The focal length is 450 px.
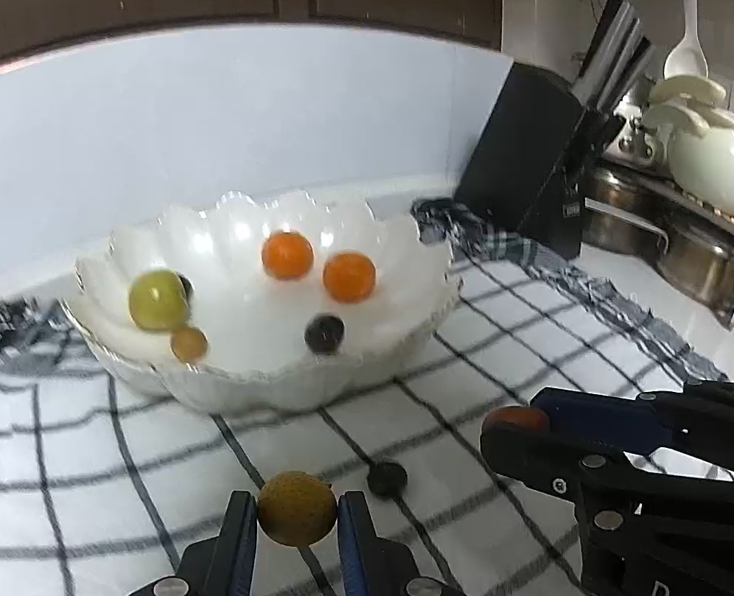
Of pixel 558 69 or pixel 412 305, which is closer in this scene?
pixel 412 305

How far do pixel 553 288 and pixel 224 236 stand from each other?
34.8cm

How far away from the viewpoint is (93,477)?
215 millimetres

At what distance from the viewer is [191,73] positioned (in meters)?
0.368

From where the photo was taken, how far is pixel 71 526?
184mm

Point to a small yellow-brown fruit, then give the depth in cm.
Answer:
[297, 508], 10.9 cm

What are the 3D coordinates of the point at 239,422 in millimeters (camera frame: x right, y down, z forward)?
(-80, 77, 267)

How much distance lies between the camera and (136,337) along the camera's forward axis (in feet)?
1.013

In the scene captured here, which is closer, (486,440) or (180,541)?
(486,440)

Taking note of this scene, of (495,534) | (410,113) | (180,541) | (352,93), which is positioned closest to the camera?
(180,541)

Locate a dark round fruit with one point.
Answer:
(324, 334)

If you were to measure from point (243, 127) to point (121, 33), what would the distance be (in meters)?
0.171

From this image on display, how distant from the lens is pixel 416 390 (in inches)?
12.11

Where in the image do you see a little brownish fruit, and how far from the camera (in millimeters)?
(187,343), 297 millimeters

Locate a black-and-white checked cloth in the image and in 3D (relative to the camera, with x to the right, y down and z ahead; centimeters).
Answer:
[65,479], at (-17.9, 10.2, 21.0)

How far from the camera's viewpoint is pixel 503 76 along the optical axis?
61.3cm

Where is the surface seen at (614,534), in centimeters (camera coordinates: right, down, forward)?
(5.7, 4.7, 7.9)

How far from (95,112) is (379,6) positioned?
15.32 inches

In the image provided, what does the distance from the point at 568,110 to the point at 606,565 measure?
47.0cm

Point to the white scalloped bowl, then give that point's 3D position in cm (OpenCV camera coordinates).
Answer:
(261, 302), at (-8.9, 0.3, 38.1)

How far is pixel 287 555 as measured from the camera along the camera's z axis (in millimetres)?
191

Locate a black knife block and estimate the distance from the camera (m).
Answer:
[536,161], 0.484 m

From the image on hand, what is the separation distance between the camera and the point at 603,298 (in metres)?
0.462
